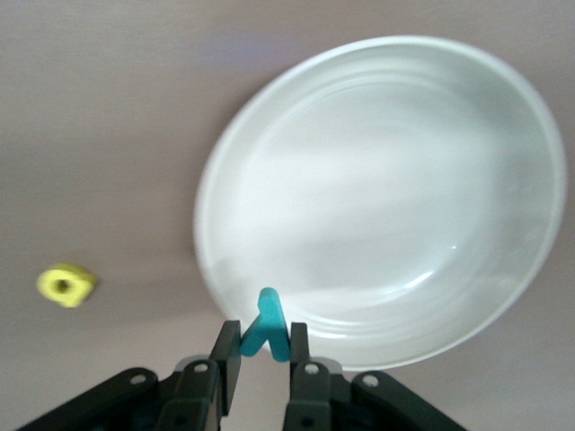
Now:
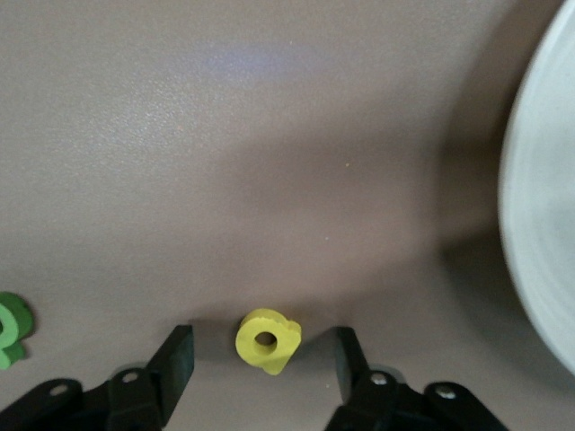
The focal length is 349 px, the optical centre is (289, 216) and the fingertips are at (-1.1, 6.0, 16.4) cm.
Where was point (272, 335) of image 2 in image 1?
[68, 282]
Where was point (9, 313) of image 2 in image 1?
out of view
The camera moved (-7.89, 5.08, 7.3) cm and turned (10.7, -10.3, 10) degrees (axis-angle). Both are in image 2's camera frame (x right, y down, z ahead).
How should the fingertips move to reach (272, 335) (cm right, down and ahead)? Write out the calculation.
Same point in image 1: (68, 282)
Lens distortion: small
Corrected for the turn = (68, 282) rotated by (-10.7, 10.3, -10) degrees = (157, 375)
Shift in x = 157 - 272 = -115 px
Pixels from centre = 157 - 289 = -132 px
Depth = (focal length * move right - pixels from centre * move ahead) / shift = (349 * (-7.89) - (-132) * 7.3) / (-115) = (-2753.61 - (-963.6)) / (-115) = -1790.01 / (-115) = 15.6 cm
Right of the camera = (x - centre x) * depth / focal length = (272 - 289) * 15.6 / 349 = -0.8 cm
Down from the camera = (y - centre y) * depth / focal length = (335 - 216) * 15.6 / 349 = 5.3 cm
Offset = (right, down, depth) - fingertips = (-0.8, 5.3, 15.6) - (-1.1, 6.0, 16.4) = (0.3, -0.7, -0.8) cm
Between the fingers? yes
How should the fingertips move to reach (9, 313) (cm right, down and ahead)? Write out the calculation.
Same point in image 1: out of view, so can't triangulate
Depth: about 15.0 cm
Right of the camera: about -12.2 cm
Down from the camera: about 4.2 cm
Offset = (right, down, depth) - fingertips = (-12.2, 4.2, 15.0) - (-1.1, 6.0, 16.4) = (-11.1, -1.8, -1.4) cm
Between the fingers? no
